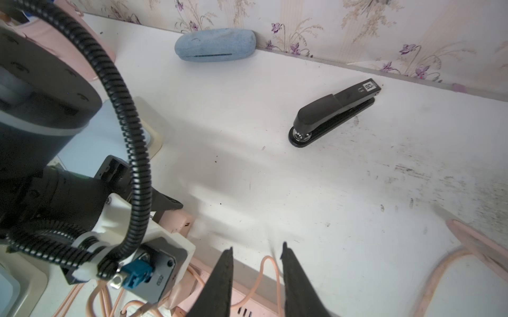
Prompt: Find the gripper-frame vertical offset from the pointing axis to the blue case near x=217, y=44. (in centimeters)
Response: In the gripper's own frame, the vertical correction needed to align with the blue case near x=217, y=44 is 11.6 cm up.

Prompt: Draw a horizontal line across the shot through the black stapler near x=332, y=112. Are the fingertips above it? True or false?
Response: False.

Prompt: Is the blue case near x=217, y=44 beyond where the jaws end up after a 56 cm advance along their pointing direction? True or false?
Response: False.

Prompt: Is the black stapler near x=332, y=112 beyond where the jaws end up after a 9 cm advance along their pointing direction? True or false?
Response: True.

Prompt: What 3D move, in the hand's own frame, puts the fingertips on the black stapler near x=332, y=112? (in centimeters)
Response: You'd move 10.1 cm right, 3.1 cm up and 17.8 cm forward.

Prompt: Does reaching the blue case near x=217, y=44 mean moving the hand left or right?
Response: The blue case near x=217, y=44? left.

